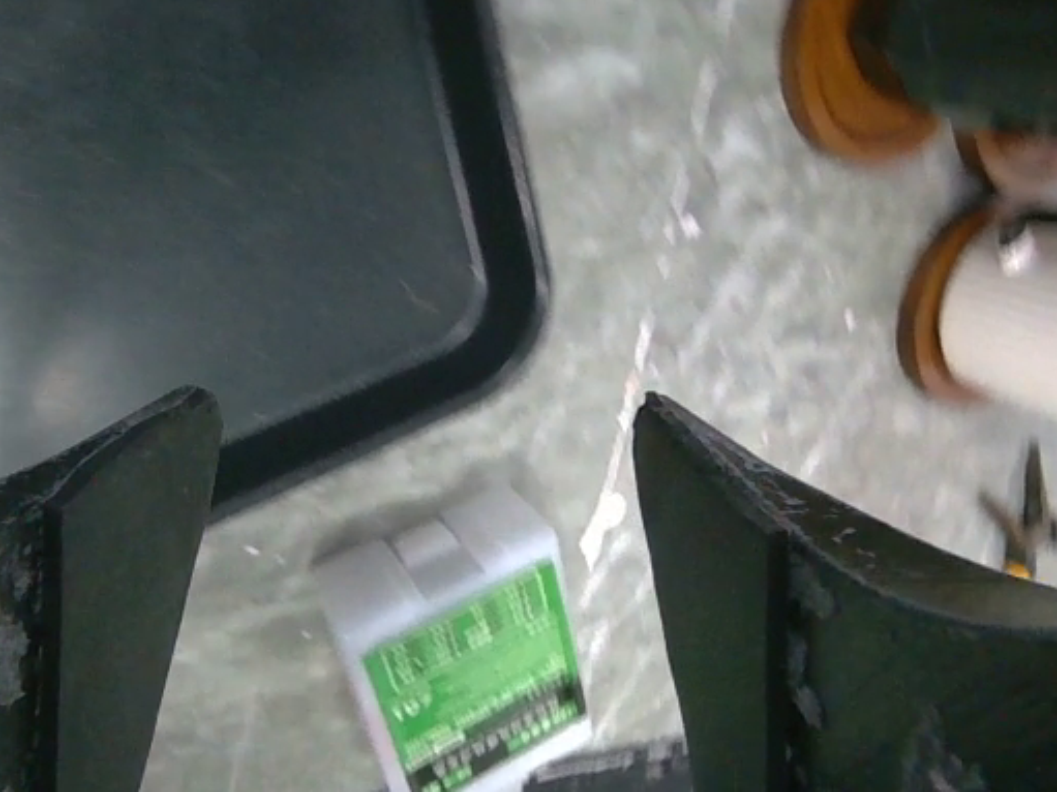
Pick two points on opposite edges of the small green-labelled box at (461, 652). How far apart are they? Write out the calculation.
Actual span: about 8.2 cm
Endpoints: (353, 693), (567, 614)
Apparent span = sqrt((567 - 353)^2 + (693 - 614)^2) = 228 px
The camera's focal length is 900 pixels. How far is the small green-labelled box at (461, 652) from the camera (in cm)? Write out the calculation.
Depth = focal length * actual span / apparent span = 900 * 8.2 / 228 = 32.4 cm
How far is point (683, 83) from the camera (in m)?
0.34
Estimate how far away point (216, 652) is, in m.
0.32
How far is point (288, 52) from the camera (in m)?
0.28
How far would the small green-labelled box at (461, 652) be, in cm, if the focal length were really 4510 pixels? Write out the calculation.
Depth = focal length * actual span / apparent span = 4510 * 8.2 / 228 = 162.2 cm
